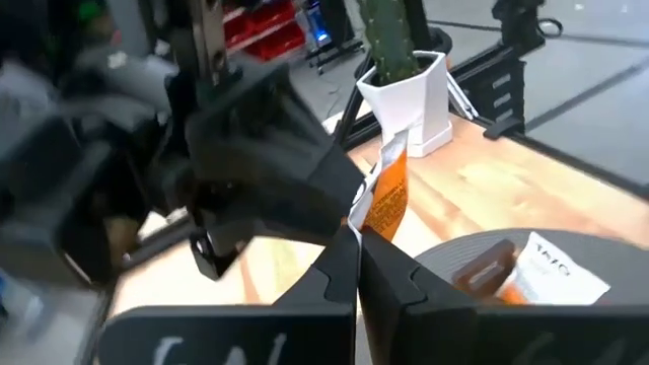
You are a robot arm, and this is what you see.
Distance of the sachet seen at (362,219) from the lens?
approximately 110mm
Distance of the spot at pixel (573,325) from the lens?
approximately 35mm
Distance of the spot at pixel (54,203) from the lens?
approximately 108mm
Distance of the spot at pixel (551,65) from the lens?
approximately 2190mm
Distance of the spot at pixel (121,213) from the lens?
approximately 140mm
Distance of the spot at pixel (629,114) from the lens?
approximately 1594mm
